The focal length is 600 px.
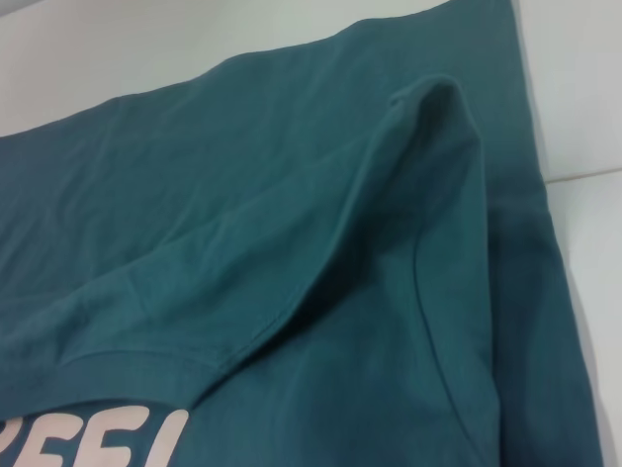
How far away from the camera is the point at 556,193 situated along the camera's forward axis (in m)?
0.299

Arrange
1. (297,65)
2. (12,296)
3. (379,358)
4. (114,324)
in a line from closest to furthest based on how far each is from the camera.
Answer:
(379,358)
(114,324)
(12,296)
(297,65)

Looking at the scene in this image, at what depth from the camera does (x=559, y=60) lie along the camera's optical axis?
36.8 centimetres

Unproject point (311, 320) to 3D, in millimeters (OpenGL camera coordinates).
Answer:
(0, -43, -296)

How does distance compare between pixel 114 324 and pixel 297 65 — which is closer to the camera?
pixel 114 324

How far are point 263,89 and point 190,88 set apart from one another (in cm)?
8.9

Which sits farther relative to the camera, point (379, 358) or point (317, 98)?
point (317, 98)

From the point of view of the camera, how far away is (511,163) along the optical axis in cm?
32.1

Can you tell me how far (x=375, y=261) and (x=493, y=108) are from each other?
0.131 meters

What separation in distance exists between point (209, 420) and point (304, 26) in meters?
0.376

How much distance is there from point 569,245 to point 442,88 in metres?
0.097

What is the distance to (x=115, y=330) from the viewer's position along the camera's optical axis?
1.140 feet

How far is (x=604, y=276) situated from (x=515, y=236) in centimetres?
4.3

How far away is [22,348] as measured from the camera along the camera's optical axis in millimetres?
368

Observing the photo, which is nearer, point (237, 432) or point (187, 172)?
point (237, 432)

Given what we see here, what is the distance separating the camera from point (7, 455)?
0.313 metres

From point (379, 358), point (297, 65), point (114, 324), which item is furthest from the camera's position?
point (297, 65)

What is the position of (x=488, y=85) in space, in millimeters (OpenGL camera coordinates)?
(111, 92, -375)

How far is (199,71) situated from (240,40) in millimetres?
51

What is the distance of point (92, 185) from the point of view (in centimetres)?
48.0

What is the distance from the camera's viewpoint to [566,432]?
0.220 meters

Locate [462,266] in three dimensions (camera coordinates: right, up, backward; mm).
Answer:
(70, -15, -277)

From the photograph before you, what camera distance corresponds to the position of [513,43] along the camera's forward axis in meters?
0.396
